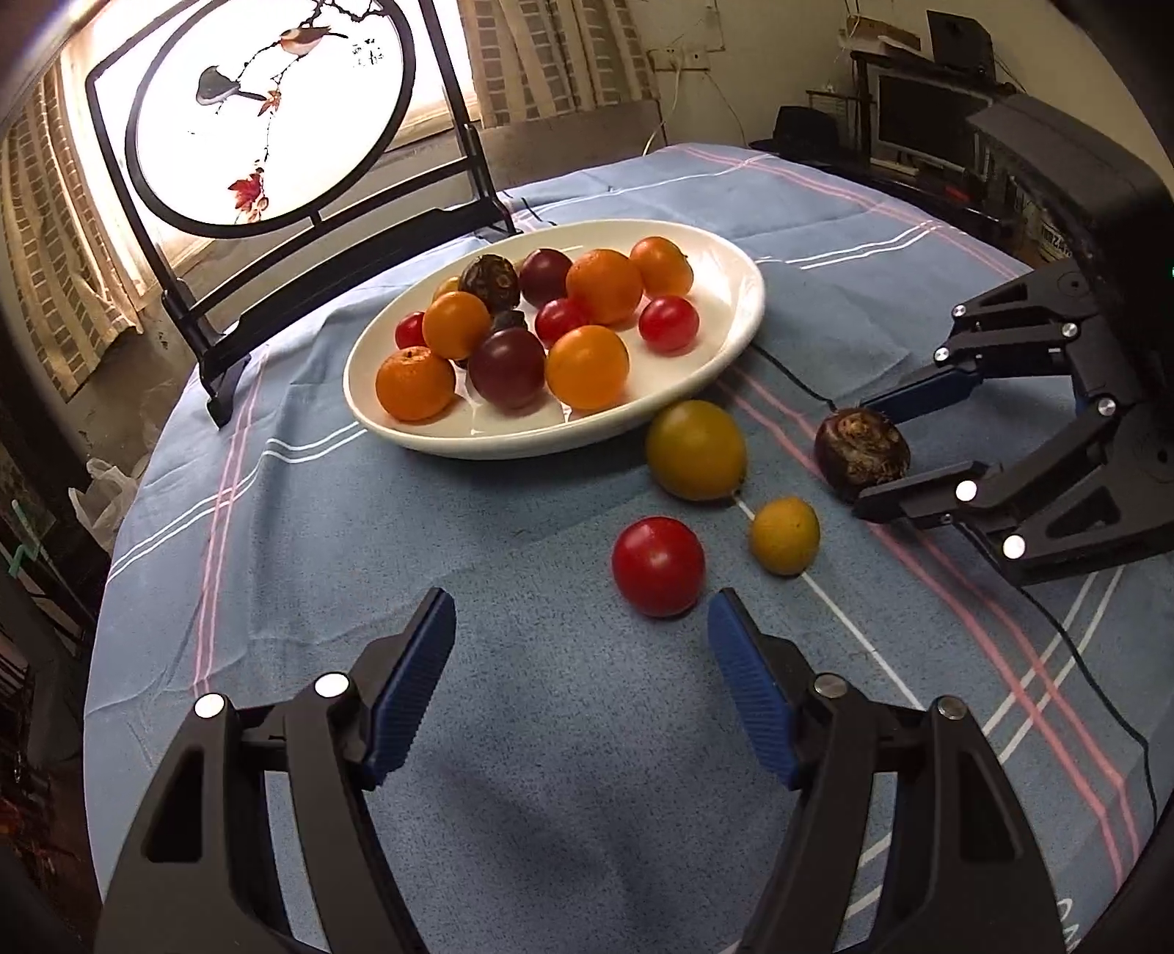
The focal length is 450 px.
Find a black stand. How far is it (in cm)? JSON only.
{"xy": [221, 356], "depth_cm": 34.9}
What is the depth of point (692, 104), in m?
0.905
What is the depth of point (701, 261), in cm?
26.7
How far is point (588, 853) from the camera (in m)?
0.096
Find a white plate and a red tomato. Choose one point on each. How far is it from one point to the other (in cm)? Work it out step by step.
White plate: pixel (727, 282), depth ~ 24.3 cm
Red tomato: pixel (658, 558), depth ~ 13.3 cm
Offset across the image ~ 15.7 cm
Depth offset = 24.3 - 13.3 = 11.0 cm
Straight-line distance = sqrt(offset across the image**2 + depth offset**2) = sqrt(15.7**2 + 11.0**2) = 19.2 cm
